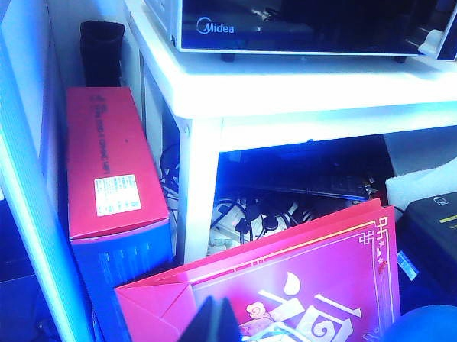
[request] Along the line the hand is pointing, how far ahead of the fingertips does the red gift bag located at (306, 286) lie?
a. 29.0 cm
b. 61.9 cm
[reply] a
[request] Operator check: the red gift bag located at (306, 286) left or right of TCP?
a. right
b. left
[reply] a
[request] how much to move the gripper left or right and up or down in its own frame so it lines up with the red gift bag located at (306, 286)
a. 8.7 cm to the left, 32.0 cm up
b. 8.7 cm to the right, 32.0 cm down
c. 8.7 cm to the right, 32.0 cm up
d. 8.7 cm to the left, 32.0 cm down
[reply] b
